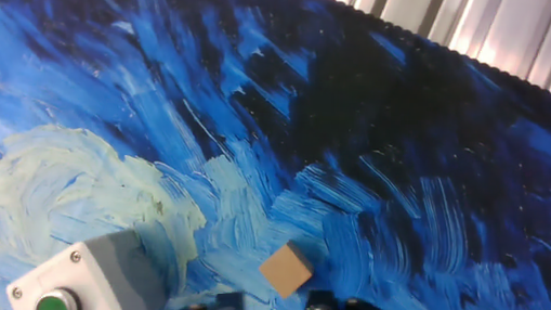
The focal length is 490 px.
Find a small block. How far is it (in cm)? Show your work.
Position in the image: (287, 267)
Opposite edges: (271, 283), (304, 255)
Size in the image = √((304 − 271)² + (283 − 255)²) = 43 px
Actual size ≈ 3.2 cm
Distance from the camera = focal length × actual size / size in the image = 490 × 3.2 / 43 = 36.5 cm
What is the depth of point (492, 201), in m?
0.370
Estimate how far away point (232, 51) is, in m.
0.402
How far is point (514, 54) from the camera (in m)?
0.370
